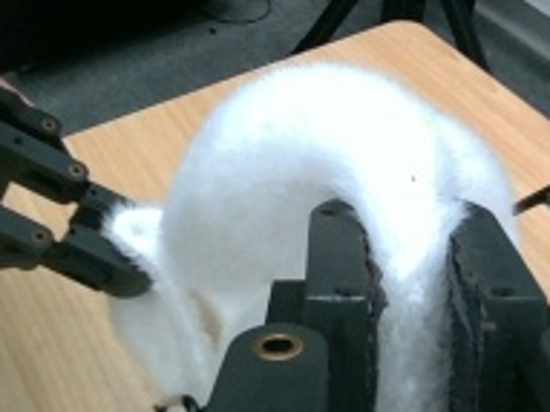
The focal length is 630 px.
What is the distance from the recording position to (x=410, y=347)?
88mm

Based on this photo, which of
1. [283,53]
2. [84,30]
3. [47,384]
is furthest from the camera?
[283,53]

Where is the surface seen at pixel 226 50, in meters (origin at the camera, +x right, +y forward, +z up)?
(-0.120, 1.627, 0.399)

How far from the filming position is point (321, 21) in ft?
4.835

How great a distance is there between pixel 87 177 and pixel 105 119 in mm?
1250

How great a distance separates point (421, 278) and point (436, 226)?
0.034 ft

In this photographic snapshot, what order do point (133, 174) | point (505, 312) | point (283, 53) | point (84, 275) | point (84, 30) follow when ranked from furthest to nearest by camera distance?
point (283, 53) → point (84, 30) → point (133, 174) → point (84, 275) → point (505, 312)

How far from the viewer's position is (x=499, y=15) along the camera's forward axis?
1.626m

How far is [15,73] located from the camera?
158.4 centimetres

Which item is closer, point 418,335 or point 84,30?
point 418,335

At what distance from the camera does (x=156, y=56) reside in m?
1.614

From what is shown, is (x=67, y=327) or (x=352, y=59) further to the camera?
(x=352, y=59)

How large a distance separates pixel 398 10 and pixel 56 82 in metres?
0.845

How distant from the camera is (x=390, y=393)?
8.7 cm

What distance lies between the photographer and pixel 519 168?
17.63 inches

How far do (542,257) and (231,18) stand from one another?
146.2 centimetres

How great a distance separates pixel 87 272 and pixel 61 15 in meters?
1.353

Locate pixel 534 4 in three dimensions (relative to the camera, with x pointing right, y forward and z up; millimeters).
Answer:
(662, 1532, 515)

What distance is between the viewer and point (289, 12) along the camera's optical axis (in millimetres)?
1736

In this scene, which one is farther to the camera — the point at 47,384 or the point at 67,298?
the point at 67,298

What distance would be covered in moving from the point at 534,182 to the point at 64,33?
1.300 m

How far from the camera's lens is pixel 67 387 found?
0.353 meters

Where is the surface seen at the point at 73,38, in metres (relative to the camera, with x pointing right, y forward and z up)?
(-0.463, 1.512, 0.389)
